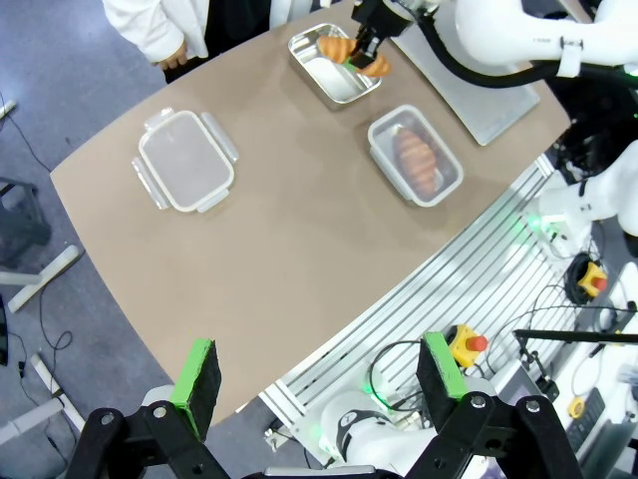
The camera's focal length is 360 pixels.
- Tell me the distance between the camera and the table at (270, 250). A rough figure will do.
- 647 millimetres
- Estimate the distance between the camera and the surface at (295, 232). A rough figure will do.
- 659 millimetres
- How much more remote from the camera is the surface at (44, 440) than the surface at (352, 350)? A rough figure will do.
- 416 millimetres
